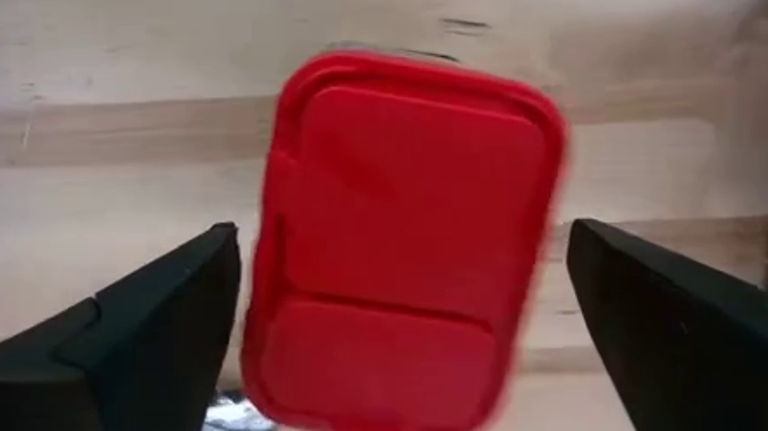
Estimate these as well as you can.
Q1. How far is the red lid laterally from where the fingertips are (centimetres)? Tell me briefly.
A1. 0.4 centimetres left, approximately.

